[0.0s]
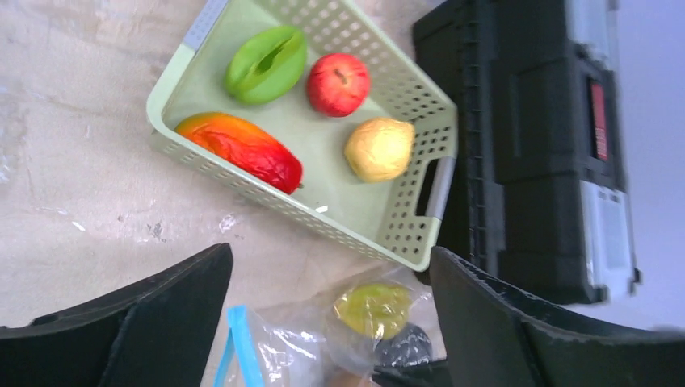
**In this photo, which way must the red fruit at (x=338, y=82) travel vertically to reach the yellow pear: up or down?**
down

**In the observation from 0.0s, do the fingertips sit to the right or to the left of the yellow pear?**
left

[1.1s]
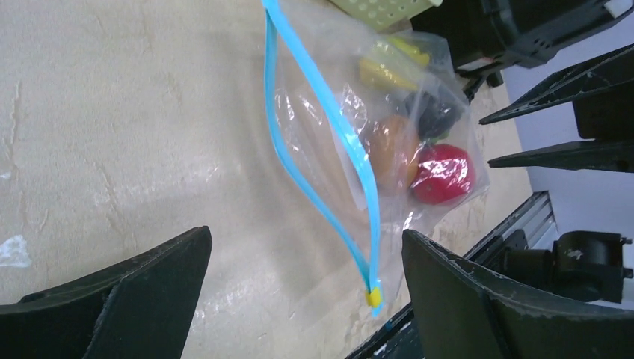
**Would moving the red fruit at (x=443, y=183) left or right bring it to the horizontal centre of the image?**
left

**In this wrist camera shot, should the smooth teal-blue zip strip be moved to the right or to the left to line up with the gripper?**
right

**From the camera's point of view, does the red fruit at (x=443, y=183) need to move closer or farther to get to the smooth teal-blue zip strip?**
closer

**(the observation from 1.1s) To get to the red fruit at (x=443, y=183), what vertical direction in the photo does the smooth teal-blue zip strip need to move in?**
down

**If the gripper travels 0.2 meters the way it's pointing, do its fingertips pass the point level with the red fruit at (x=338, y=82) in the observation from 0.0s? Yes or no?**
no

